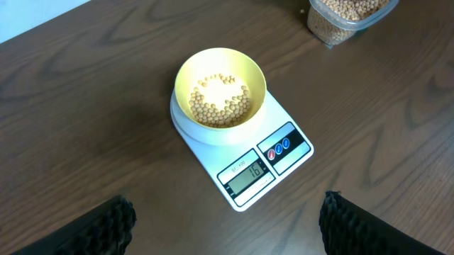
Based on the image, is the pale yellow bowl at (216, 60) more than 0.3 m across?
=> nope
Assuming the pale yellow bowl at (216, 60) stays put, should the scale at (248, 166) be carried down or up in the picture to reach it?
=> up
